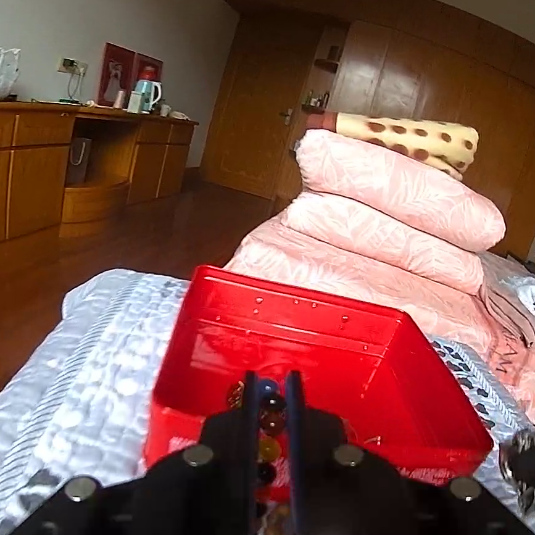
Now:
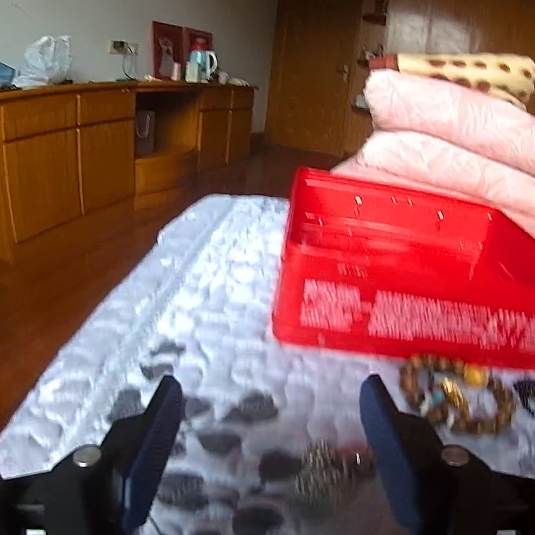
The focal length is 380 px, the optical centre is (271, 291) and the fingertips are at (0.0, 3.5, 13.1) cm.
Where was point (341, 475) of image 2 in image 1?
out of view
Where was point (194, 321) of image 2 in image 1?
[71, 445]
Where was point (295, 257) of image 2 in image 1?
[162, 415]
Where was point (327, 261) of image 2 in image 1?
[192, 422]
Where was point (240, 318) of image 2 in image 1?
[115, 445]
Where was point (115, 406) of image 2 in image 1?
out of view
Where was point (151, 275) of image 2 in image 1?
[37, 380]
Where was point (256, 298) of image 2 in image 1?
[134, 420]
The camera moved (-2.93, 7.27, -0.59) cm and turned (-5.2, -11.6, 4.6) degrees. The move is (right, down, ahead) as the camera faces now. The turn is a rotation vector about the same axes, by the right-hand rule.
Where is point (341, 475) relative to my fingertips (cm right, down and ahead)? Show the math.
Same point in image 1: out of view, so can't triangulate
Estimated depth ≈ 16.0 cm
Right of the camera ≈ 3.2 cm
Down from the camera ≈ 8.6 cm
From the fingertips = (right, down, depth) − fingertips = (3.2, 8.6, 16.0) − (0.0, 3.5, 13.1) = (3.2, 5.1, 2.9) cm
Would closing now pinch that exact spot? no
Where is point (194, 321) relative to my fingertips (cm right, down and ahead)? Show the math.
Same point in image 1: (71, 445)
Lens distortion: too large to triangulate
Estimated depth ≈ 25.4 cm
Right of the camera ≈ -5.3 cm
Down from the camera ≈ 2.1 cm
From the fingertips = (right, down, depth) − fingertips = (-5.3, 2.1, 25.4) − (0.0, 3.5, 13.1) = (-5.3, -1.4, 12.3) cm
Would closing now pinch that exact spot? no
